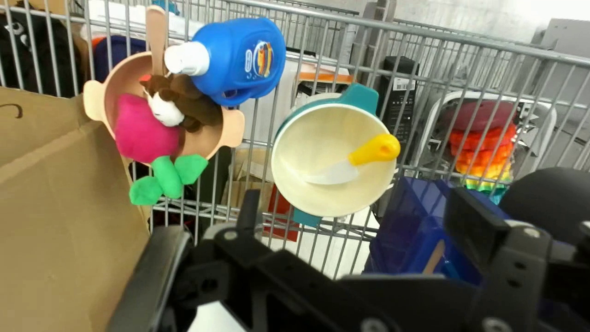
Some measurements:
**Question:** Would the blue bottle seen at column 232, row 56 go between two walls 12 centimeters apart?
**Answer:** yes

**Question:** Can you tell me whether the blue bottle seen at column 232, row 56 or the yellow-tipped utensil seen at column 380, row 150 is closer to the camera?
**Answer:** the blue bottle

